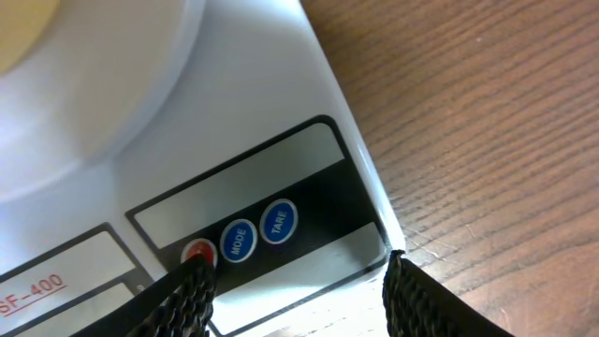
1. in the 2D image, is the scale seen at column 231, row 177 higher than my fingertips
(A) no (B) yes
B
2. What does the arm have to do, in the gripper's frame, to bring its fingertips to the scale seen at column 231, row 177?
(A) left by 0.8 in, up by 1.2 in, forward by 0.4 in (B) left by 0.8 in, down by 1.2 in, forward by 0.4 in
A
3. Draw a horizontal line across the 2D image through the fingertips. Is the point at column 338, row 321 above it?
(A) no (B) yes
A
